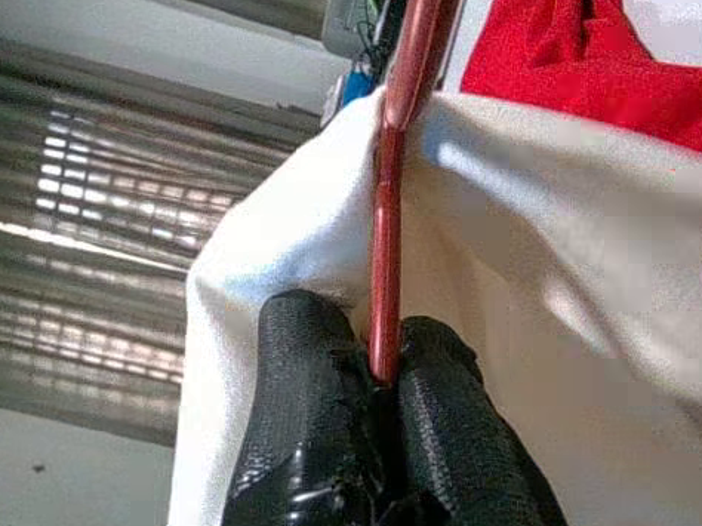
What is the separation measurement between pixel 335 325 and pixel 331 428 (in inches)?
0.90

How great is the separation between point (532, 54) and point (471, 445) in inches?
15.05

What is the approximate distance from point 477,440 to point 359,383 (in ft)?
0.048

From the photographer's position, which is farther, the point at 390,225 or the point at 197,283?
the point at 197,283

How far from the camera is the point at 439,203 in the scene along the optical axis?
99 mm

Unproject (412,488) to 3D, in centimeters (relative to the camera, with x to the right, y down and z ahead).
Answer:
(0.7, 2.4, 6.4)

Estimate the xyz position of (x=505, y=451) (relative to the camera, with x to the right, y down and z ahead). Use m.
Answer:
(0.017, 0.020, 0.065)

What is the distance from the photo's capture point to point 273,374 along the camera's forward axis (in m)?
0.074

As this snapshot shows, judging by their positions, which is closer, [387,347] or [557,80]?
[387,347]

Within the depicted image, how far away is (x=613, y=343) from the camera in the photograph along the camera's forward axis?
11.2cm

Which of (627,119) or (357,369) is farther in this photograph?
(627,119)

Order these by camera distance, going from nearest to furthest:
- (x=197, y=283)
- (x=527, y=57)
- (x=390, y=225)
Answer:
(x=390, y=225) → (x=197, y=283) → (x=527, y=57)

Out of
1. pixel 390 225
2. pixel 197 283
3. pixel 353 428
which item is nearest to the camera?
pixel 353 428

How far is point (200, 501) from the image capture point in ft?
0.328

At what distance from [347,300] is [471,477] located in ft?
0.133

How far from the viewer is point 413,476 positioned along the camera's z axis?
0.064m

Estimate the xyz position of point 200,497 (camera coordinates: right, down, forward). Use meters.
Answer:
(-0.025, 0.040, 0.100)

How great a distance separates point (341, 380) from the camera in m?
0.069

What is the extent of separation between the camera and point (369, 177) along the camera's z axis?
0.087 m

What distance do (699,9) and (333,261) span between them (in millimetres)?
285

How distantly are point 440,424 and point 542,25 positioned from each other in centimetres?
41.2

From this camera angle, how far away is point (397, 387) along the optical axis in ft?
0.252

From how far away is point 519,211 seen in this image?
0.097 meters
